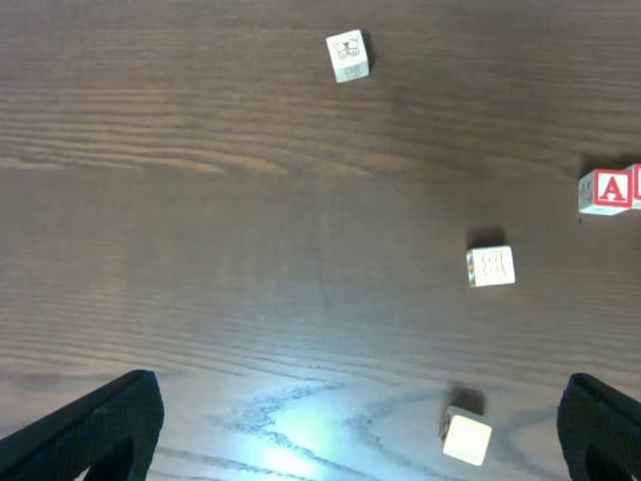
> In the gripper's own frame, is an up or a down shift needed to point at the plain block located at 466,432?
down
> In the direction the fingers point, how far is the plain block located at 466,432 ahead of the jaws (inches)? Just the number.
6.3
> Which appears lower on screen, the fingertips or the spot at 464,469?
the spot at 464,469
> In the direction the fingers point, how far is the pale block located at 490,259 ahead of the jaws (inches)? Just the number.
9.0
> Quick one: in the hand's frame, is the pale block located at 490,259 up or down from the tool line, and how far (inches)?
down: 3.6
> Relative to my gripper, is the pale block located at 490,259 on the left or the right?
right
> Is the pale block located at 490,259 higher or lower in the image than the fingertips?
higher
